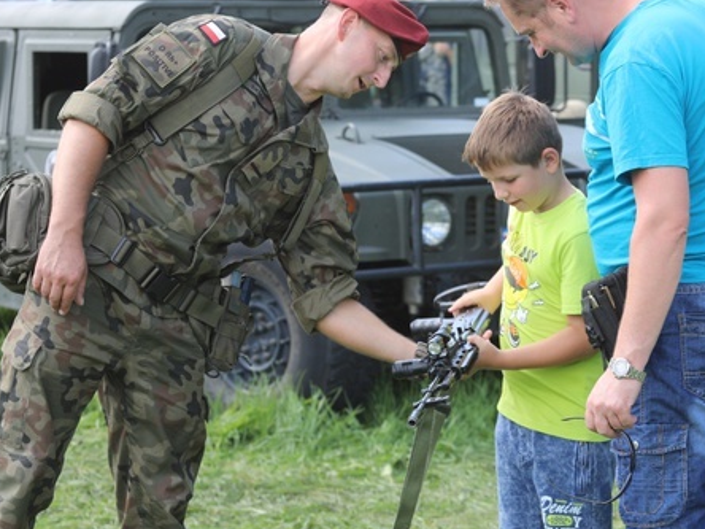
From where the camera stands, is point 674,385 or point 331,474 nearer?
point 674,385

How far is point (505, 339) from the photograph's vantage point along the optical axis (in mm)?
3772

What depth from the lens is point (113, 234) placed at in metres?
3.53

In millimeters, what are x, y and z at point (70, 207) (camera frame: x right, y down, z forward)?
(-559, -114, 3418)

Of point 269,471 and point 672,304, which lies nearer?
point 672,304

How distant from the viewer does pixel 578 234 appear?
3.60 metres

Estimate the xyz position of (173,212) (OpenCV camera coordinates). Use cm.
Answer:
(-36, -11, 352)

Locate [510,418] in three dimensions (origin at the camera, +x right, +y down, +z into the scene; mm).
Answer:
(341, 332, 3706)

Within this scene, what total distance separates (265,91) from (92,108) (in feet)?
1.21

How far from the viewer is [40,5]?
715 centimetres

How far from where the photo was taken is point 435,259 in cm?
633

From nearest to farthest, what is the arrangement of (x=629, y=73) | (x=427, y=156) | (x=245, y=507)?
(x=629, y=73) < (x=245, y=507) < (x=427, y=156)

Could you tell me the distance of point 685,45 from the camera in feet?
10.2

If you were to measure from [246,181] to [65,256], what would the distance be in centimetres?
40

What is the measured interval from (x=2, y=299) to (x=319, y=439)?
1.68 m

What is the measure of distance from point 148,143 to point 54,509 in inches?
89.8

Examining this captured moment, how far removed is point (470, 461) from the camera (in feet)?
19.8

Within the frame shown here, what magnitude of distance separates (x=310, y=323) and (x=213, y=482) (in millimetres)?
2162

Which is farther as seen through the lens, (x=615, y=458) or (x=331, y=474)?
(x=331, y=474)

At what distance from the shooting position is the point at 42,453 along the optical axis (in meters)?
3.55

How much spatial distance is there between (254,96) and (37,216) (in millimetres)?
510

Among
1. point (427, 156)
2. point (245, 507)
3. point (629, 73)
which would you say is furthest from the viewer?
point (427, 156)

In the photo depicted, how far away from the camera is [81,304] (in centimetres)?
352
